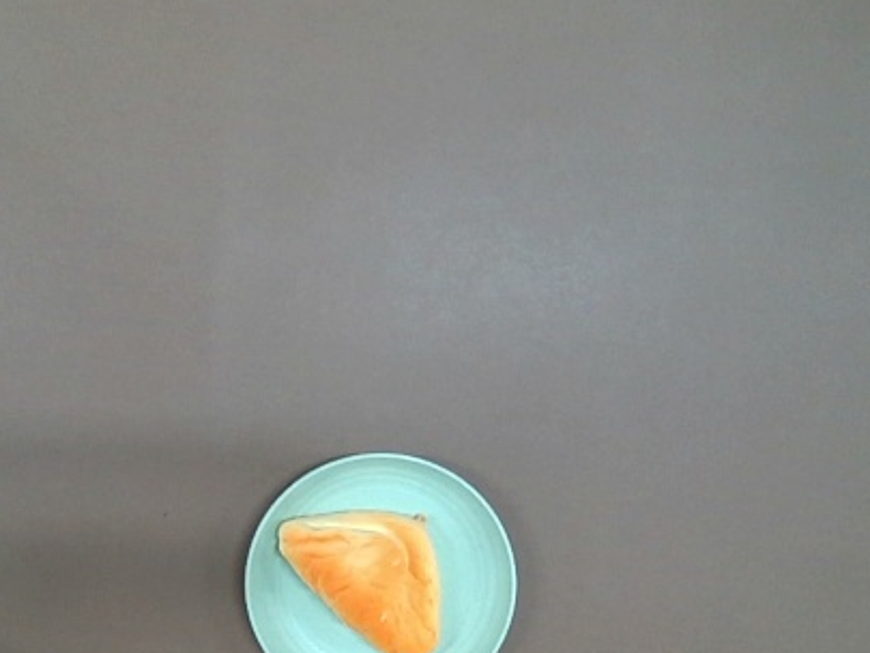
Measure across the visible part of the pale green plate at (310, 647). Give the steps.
Real size ≈ 20.2 cm
Opposite edges: (245, 584), (514, 584)
Size in pixels = 514 − 245 = 269 px
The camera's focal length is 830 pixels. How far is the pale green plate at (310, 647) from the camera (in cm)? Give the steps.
Distance from the camera = focal length × real size / size in pixels = 830 × 20.2 / 269 = 62.3 cm
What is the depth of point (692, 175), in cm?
60.4
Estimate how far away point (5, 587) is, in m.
0.640
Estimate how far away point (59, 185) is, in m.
0.610
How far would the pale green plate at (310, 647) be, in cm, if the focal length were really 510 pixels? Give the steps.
Distance from the camera = focal length × real size / size in pixels = 510 × 20.2 / 269 = 38.3 cm
